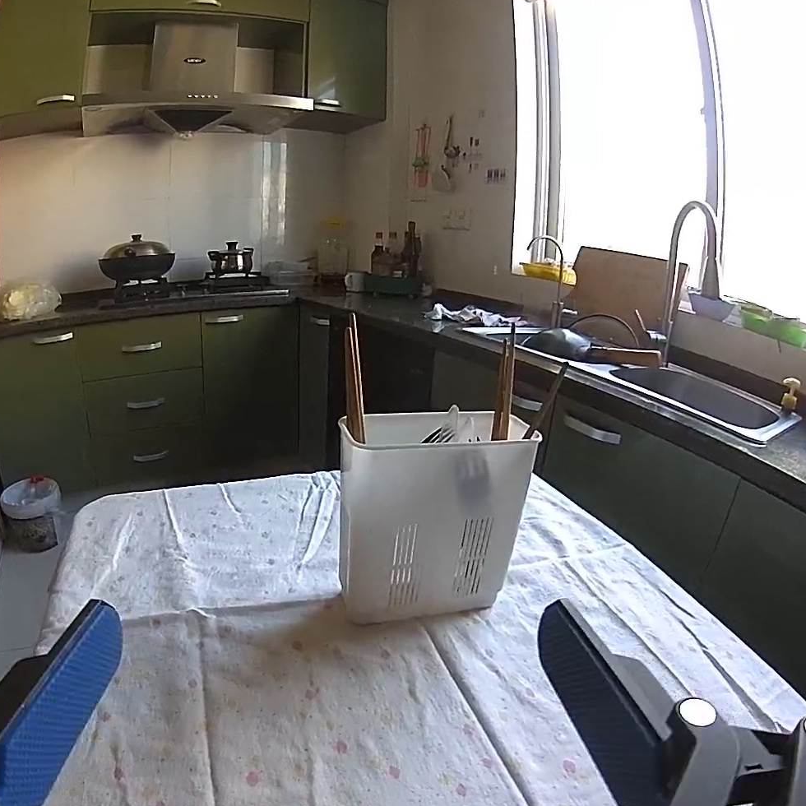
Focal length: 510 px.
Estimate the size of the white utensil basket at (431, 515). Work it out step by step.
True size: about 16.3 cm
Opposite edges: (439, 413), (440, 613)
Apparent size = sqrt((440 - 439)^2 + (613 - 413)^2) = 200 px
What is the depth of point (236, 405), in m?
2.034
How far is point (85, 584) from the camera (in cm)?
42.2
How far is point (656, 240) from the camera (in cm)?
118.7
